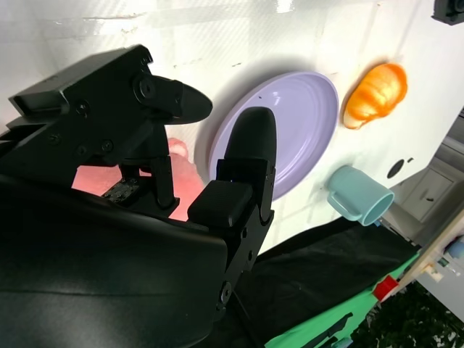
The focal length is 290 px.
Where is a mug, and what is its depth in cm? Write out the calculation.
Position in the image: (358, 197)
Opposite edges: (330, 179), (382, 213)
Size in the image = √((382 − 330)² + (213 − 179)²) = 62 px
Real size ≈ 11.0 cm
Distance = focal length × real size ÷ size in the image = 290 × 11.0 ÷ 62 = 51.5 cm
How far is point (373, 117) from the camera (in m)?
0.42
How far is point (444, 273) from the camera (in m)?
2.11
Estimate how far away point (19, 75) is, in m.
0.19
